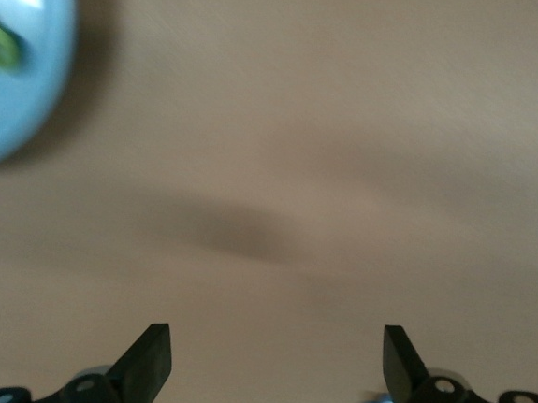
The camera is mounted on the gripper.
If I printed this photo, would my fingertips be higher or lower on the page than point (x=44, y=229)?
In the photo, the fingertips appear lower than point (x=44, y=229).
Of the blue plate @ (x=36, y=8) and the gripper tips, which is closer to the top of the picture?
The blue plate @ (x=36, y=8) is closer to the top edge than the gripper tips.
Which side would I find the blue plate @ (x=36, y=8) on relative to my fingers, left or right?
From what I can see, left.
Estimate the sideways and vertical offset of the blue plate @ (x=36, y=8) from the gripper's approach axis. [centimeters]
Shift 12.6 centimeters to the left and 16.3 centimeters up.
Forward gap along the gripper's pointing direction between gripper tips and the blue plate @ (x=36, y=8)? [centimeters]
3.7 centimeters in the pointing direction.
